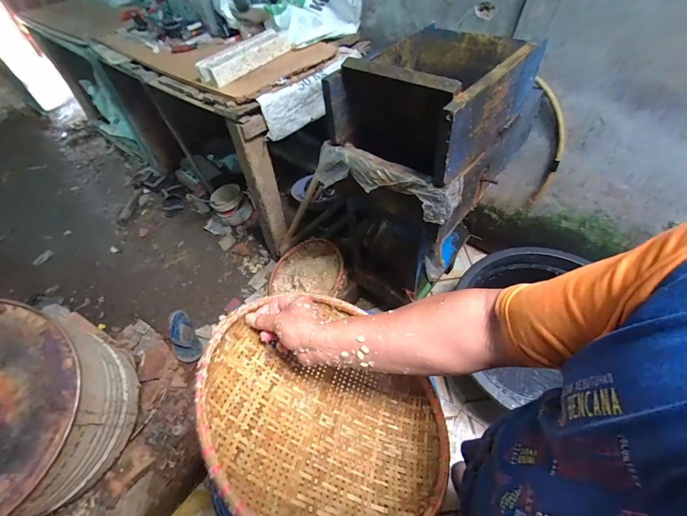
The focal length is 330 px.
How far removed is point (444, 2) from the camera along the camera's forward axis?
3.448 ft

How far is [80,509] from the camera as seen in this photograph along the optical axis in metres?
1.073

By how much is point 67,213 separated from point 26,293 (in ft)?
1.857

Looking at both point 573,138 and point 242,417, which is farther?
point 573,138

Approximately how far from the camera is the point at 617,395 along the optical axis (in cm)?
22.4

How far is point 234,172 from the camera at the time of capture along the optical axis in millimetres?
2058

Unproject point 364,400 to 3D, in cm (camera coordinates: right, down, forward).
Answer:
(3.5, 23.2, 54.2)

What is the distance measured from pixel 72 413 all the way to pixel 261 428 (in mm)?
717

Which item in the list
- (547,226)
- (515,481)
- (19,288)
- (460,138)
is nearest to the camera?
(515,481)

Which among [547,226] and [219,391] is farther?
[547,226]

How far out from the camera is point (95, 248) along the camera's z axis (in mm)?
1866

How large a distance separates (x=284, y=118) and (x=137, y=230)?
130.5cm

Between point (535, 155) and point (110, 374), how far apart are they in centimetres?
161.6

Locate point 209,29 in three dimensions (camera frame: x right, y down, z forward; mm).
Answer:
(-618, -1056, 1528)

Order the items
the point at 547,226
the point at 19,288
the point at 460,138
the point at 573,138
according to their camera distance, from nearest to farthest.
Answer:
the point at 460,138 < the point at 573,138 < the point at 547,226 < the point at 19,288

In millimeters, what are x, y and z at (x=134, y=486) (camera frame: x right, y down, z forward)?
(-693, 758, 1097)

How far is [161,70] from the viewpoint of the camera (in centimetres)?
141.6

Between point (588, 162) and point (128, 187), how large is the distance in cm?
248.2

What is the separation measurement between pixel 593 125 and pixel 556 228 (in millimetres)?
430

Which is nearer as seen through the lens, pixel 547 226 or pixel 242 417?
pixel 242 417

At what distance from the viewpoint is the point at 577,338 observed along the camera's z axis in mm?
289

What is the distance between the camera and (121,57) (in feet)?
4.975

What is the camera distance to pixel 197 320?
152.3 centimetres
